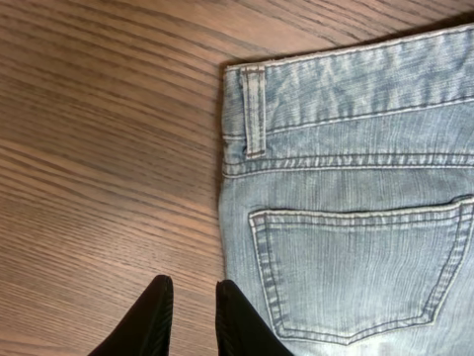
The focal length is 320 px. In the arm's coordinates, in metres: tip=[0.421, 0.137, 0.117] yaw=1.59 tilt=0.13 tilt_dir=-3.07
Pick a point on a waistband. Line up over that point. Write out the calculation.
Waistband: at (354, 109)
Where the gripper would land: (196, 170)
Error right in the image ≈ 0.096 m
Error up in the image ≈ 0.041 m
Image right, in the arm's axes = (cos(yaw), sin(yaw)) = (cos(1.59), sin(1.59)) = (-0.019, 1.000)
Image up, in the arm's axes = (-sin(yaw), cos(yaw)) = (-1.000, -0.019)
Move = error right × image right + error up × image up = 0.096 × (-0.019, 1.000) + 0.041 × (-1.000, -0.019) = (-0.043, 0.095) m
New position = tip + move = (0.421, 0.137) + (-0.043, 0.095) = (0.378, 0.232) m
Distance to move = √((-0.043)² + 0.095²) = 0.104 m
Lined up to begin with (within 0.02 m)? 0.104 ≥ 0.02, so no
